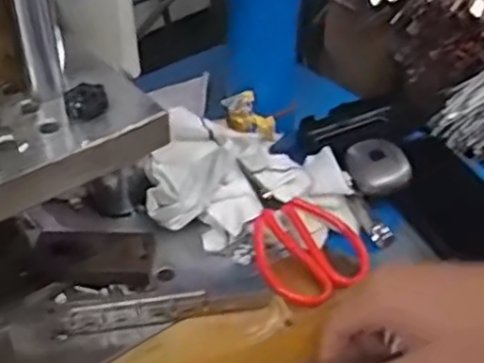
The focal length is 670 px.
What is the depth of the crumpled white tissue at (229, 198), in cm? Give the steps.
Edges: (169, 131), (321, 190)
Actual size ≈ 13.1 cm
Size in the image = √((321 - 169)² + (190 - 131)²) = 163 px
Depth = focal length × actual size / size in the image = 670 × 13.1 / 163 = 53.8 cm
